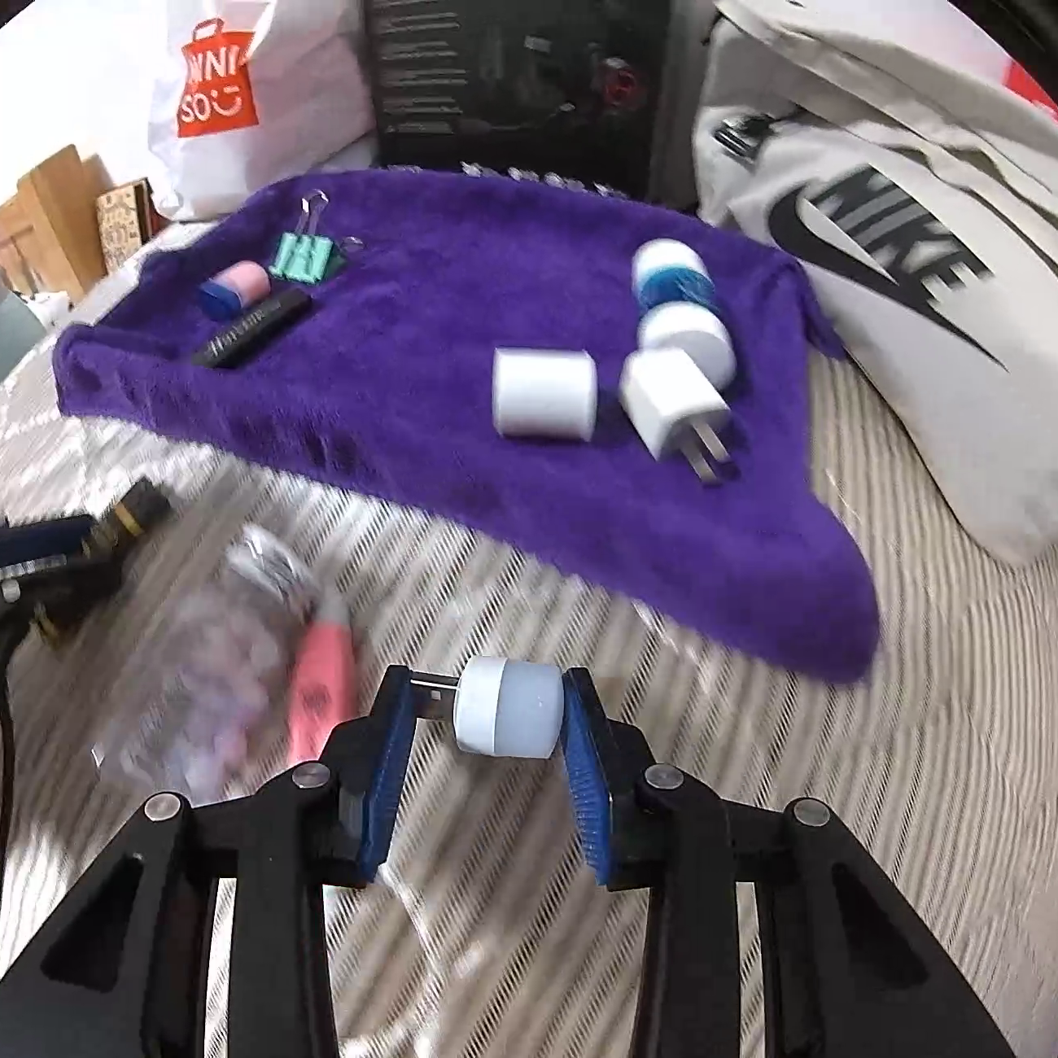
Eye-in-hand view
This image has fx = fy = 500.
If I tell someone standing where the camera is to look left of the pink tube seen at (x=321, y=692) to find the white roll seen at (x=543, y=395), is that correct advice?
no
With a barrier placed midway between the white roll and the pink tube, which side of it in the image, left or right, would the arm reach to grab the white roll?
right
